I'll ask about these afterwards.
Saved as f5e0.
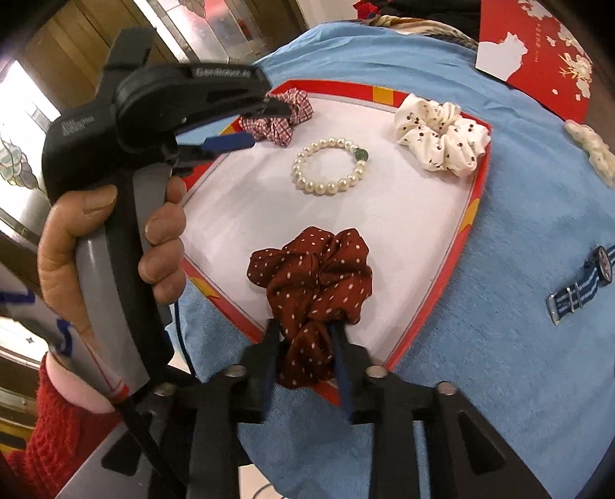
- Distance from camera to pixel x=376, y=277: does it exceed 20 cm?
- nope
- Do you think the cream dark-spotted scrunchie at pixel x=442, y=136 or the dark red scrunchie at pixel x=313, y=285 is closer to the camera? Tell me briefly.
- The dark red scrunchie is closer to the camera.
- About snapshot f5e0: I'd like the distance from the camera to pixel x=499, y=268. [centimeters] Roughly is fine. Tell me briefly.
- Roughly 13 cm.
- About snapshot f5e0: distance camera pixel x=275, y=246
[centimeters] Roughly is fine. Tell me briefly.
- Somewhere near 18 cm.
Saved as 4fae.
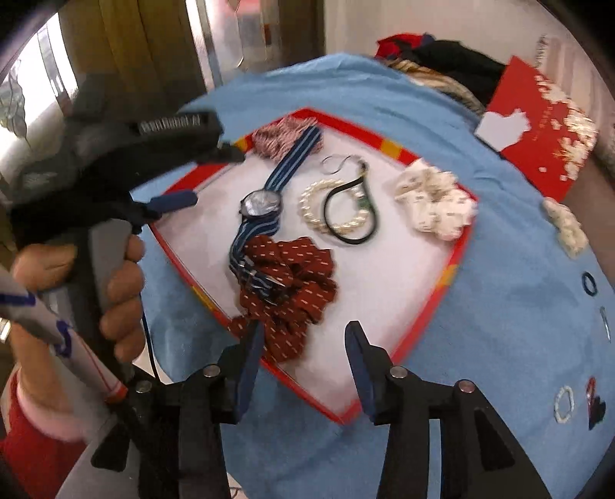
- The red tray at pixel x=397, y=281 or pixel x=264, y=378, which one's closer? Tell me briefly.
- It looks like pixel x=264, y=378 is nearer.
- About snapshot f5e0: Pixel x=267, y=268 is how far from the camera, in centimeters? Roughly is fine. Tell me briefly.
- 14 cm.
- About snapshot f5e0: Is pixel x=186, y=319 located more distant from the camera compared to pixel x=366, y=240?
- yep
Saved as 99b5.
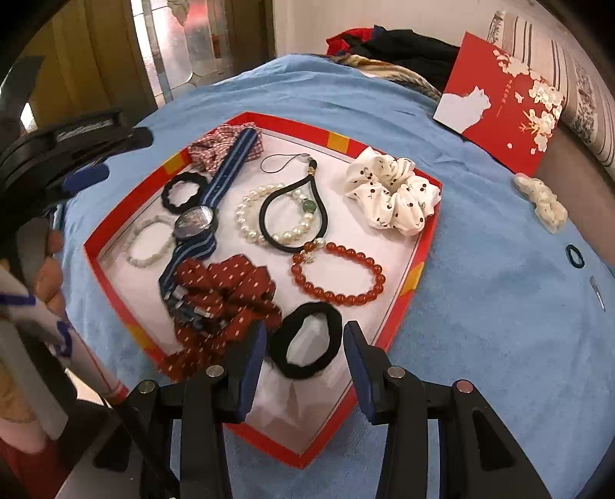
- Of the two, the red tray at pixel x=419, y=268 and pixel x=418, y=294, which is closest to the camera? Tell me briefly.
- The red tray at pixel x=419, y=268 sits closer.
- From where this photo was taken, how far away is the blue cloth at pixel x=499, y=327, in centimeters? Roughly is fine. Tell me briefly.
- Its depth is about 15 cm.
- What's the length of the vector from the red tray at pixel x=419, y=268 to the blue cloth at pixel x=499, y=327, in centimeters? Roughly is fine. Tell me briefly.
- My estimate is 11 cm.
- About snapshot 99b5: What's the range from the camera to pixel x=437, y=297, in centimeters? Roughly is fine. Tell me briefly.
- Maybe 17 cm.
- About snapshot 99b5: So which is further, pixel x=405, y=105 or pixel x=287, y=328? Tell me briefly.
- It's pixel x=405, y=105.
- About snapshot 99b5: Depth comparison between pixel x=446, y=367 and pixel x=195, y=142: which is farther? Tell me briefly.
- I'd go with pixel x=195, y=142.
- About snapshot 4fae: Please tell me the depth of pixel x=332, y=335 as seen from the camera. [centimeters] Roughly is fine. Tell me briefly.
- About 17 cm.
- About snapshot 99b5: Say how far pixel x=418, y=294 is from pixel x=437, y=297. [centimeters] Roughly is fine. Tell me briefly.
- Around 2 cm.
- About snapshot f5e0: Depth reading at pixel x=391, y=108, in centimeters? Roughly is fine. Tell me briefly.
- I'd say 21 cm.
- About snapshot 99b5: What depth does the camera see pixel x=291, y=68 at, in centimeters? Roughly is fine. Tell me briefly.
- Looks like 43 cm.
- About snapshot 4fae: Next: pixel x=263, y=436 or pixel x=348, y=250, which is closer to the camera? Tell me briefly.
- The nearer one is pixel x=263, y=436.
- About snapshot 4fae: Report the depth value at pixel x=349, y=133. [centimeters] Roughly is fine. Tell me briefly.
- Around 28 cm.
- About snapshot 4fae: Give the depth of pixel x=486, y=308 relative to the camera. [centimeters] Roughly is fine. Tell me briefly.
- Close to 18 cm.
